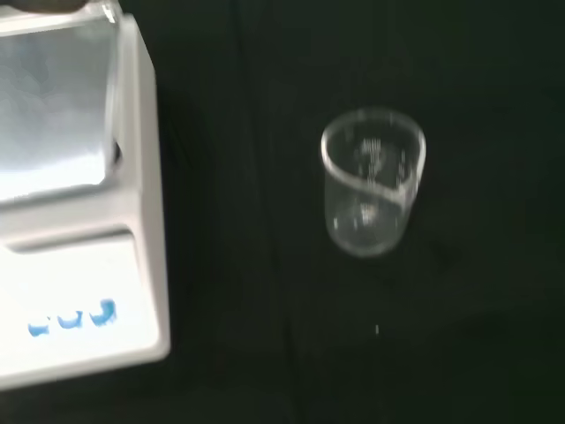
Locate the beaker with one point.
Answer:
(371, 193)

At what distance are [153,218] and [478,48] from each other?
0.288 metres

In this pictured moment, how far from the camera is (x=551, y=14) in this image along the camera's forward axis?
0.444 meters

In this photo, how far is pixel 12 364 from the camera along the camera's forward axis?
10.92 inches

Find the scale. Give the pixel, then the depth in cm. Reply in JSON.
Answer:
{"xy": [79, 212], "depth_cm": 28.6}

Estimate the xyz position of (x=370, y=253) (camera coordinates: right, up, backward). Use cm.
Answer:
(5.1, -2.4, -32.4)

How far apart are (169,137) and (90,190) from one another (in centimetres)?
11.3

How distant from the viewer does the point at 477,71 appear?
41.1cm

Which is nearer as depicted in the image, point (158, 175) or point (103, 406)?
point (103, 406)

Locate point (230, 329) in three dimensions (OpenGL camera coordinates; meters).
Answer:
(-0.030, -0.066, -0.304)

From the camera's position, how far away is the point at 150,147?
335 millimetres

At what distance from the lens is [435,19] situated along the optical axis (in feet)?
1.468

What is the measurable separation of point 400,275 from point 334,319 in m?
0.049

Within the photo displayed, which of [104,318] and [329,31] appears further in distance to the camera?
[329,31]

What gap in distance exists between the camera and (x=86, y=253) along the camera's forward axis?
0.928 feet

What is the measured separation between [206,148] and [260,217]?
0.071 m

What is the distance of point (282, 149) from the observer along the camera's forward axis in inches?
14.82

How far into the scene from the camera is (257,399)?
28.2cm

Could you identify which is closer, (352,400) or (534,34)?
(352,400)
